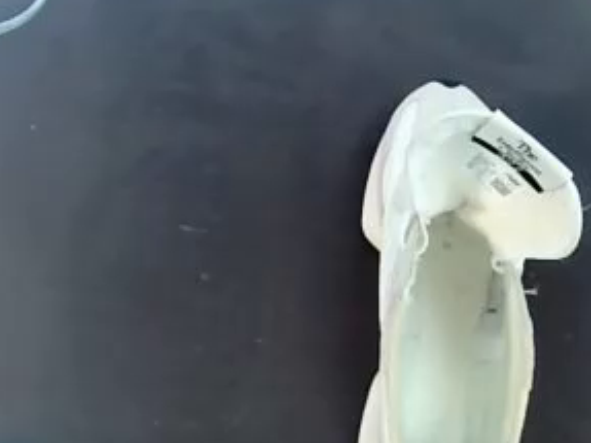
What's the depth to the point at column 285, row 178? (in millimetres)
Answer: 331
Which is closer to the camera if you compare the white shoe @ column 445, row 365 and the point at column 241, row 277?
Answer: white shoe @ column 445, row 365
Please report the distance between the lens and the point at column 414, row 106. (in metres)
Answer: 0.275
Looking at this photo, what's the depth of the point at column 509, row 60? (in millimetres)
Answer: 341
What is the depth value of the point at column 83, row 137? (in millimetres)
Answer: 375
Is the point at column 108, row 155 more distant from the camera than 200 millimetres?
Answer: Yep.
